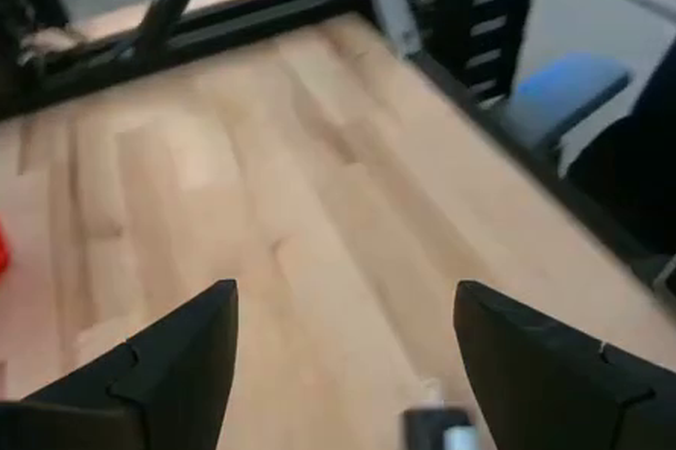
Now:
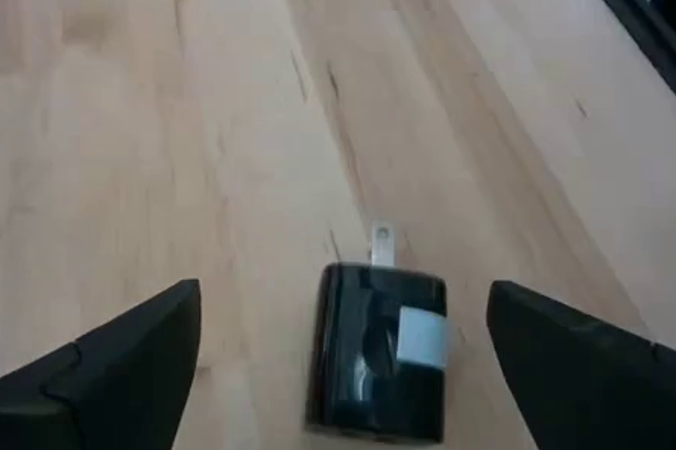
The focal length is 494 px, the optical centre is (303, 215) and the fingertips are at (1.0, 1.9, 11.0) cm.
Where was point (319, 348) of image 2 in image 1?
out of view
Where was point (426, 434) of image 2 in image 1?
out of view
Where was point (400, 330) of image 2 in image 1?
[447, 441]
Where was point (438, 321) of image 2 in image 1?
[469, 432]
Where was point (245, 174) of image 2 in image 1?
[337, 354]
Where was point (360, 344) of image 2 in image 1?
out of view
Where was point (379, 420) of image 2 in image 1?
out of view
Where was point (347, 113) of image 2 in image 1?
[393, 307]
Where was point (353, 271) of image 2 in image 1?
[420, 413]
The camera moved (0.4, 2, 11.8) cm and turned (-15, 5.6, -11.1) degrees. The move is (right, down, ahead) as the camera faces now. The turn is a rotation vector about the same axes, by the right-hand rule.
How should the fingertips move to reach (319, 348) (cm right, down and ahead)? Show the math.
Same point in image 1: out of view, so can't triangulate
Estimated depth ≈ 11.5 cm
Right of the camera = (x − centre x) × depth / focal length = (319 − 303) × 11.5 / 494 = 0.4 cm
Down from the camera = (y − centre y) × depth / focal length = (348 − 215) × 11.5 / 494 = 3.1 cm
From the fingertips = (right, down, depth) − fingertips = (0.4, 3.1, 11.5) − (1.0, 1.9, 11.0) = (-0.6, 1.2, 0.5) cm
If I closed now, would that point be between the fingertips? maybe
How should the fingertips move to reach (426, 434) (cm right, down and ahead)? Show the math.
Same point in image 1: out of view, so can't triangulate
Estimated depth ≈ 10.6 cm
Right of the camera = (x − centre x) × depth / focal length = (426 − 303) × 10.6 / 494 = 2.6 cm
Down from the camera = (y − centre y) × depth / focal length = (434 − 215) × 10.6 / 494 = 4.7 cm
From the fingertips = (right, down, depth) − fingertips = (2.6, 4.7, 10.6) − (1.0, 1.9, 11.0) = (1.6, 2.8, -0.4) cm
If I closed now, would that point be between the fingertips? no
